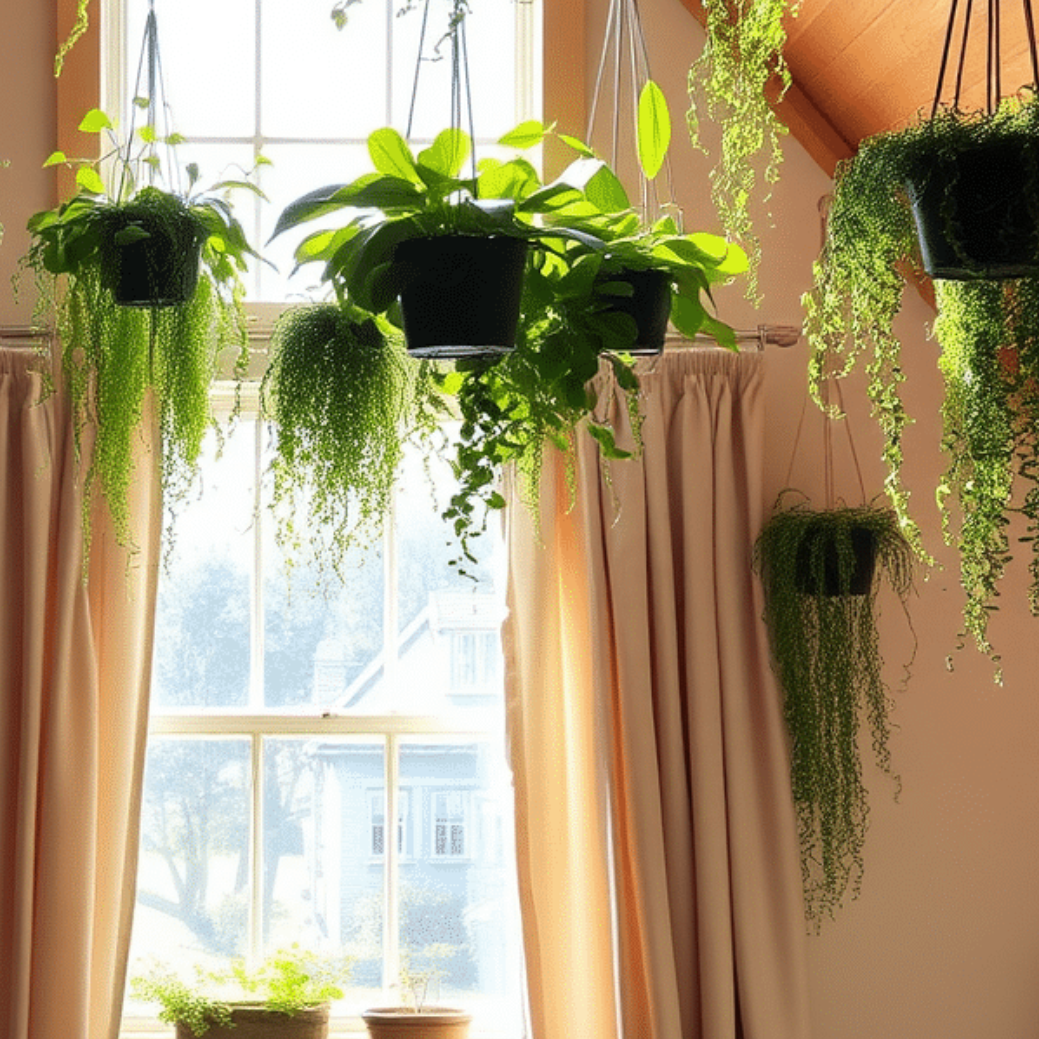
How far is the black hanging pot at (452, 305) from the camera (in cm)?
243.6
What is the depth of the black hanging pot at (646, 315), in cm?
271.3
